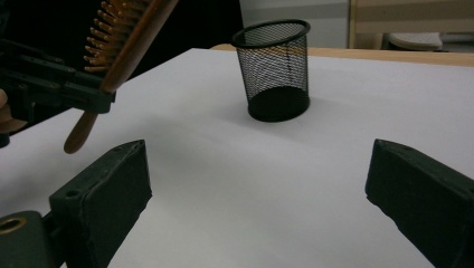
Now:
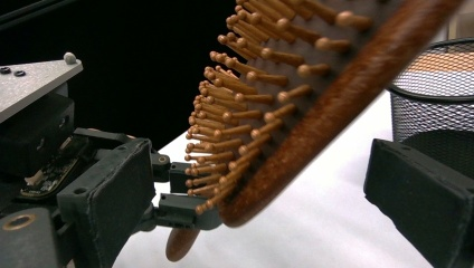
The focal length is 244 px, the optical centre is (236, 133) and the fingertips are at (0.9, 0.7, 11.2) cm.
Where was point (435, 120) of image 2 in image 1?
[264, 72]
